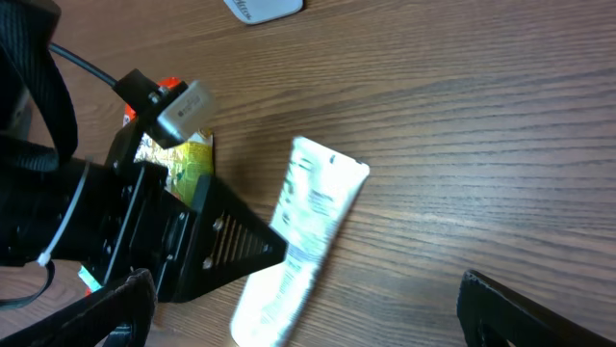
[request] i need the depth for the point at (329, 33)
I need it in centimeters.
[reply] 33.8 centimeters.
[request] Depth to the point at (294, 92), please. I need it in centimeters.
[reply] 34.4 centimeters.
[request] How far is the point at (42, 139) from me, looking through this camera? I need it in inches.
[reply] 22.5 inches.
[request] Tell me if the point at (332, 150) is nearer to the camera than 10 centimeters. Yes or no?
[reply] No.
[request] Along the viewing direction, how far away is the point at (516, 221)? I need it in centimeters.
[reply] 23.4 centimeters.
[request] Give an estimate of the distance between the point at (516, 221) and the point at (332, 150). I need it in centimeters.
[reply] 16.2 centimeters.
